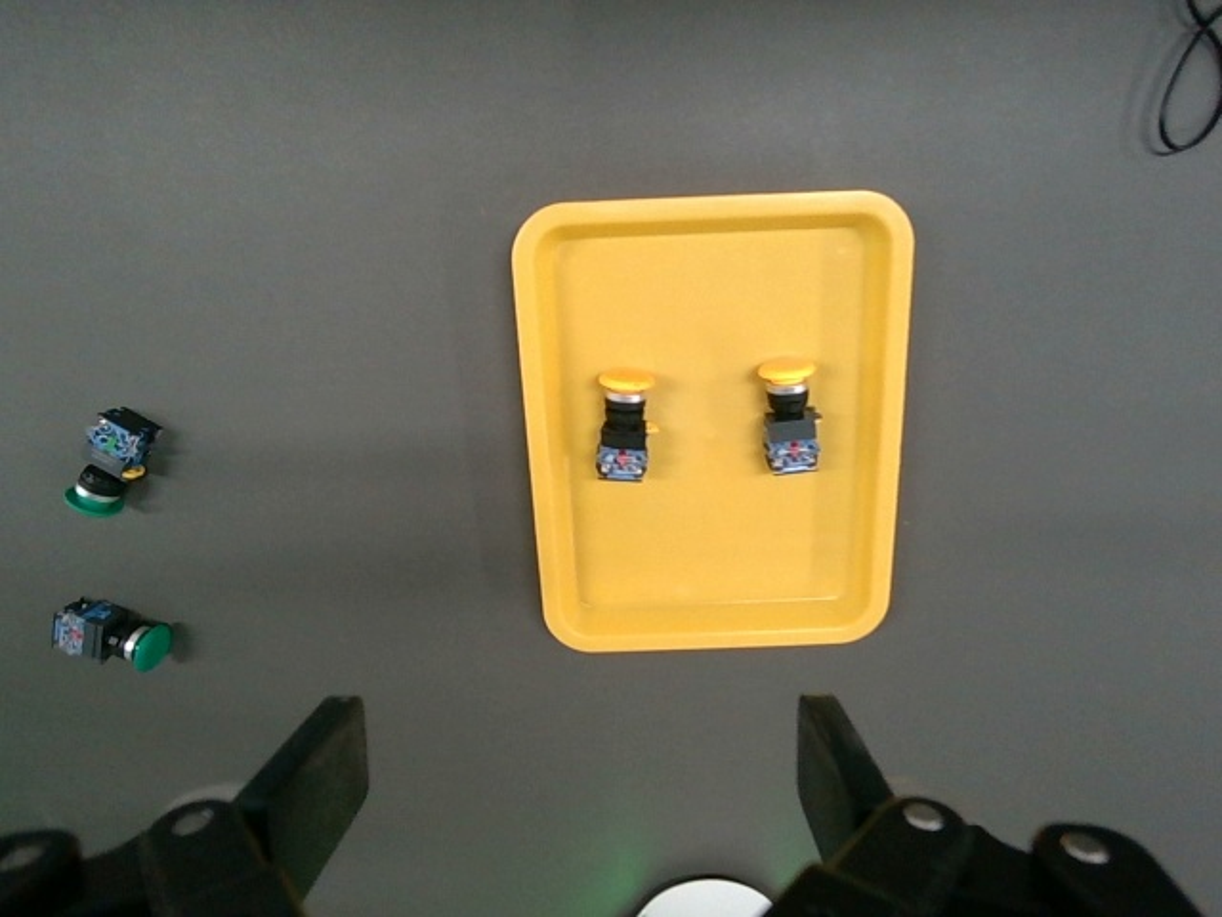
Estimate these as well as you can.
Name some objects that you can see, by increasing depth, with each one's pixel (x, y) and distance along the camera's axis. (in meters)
1. small toy with green top: [121, 442], 0.541 m
2. yellow tray: [713, 549], 0.585 m
3. small toy with green top: [100, 631], 0.585 m

